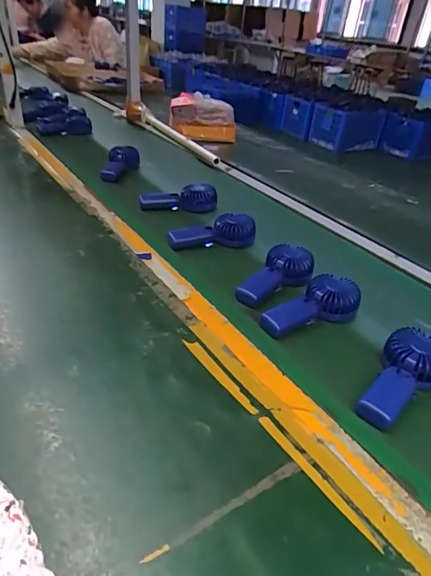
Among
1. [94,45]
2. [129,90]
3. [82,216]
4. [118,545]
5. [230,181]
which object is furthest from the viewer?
[94,45]

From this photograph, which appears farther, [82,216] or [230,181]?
[230,181]

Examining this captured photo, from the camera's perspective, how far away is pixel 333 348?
609 millimetres

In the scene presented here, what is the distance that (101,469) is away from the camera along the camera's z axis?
41.3 centimetres

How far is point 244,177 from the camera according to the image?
115.4 cm

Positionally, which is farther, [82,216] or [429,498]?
[82,216]

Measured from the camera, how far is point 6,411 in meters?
0.449

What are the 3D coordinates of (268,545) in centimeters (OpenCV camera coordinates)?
(4.8, 23.0, 36.4)

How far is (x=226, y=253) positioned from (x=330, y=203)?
1.517 feet

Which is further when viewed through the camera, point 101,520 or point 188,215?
point 188,215

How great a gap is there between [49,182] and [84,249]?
0.337 m

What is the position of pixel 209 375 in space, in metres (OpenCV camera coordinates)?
(-0.007, 0.113, 0.523)

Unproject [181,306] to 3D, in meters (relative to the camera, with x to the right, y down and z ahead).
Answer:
(-0.053, 0.029, 0.632)

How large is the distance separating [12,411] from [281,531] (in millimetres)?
308

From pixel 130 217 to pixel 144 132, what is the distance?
0.651 m

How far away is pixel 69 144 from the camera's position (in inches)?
47.94

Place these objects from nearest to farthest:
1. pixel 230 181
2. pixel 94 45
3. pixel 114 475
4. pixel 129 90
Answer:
pixel 114 475
pixel 230 181
pixel 129 90
pixel 94 45

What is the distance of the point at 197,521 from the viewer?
37.4 centimetres

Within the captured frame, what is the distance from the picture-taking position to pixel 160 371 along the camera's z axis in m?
0.519

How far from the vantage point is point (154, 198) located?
92.5cm

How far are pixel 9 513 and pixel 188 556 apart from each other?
0.152 m

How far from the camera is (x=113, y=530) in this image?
0.365 m

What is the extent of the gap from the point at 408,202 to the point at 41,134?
1.100 metres
